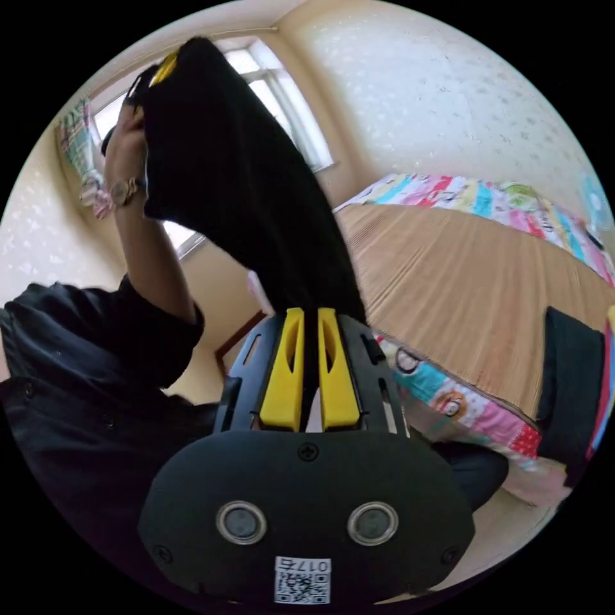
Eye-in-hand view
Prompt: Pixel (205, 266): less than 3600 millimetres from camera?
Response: yes

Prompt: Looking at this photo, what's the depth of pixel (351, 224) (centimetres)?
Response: 101.4 centimetres

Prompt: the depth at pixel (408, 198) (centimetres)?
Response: 96.8 centimetres

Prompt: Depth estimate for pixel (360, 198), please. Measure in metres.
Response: 1.277 metres

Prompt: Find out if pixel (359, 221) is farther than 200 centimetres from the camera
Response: no

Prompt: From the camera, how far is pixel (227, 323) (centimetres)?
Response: 177.4 centimetres

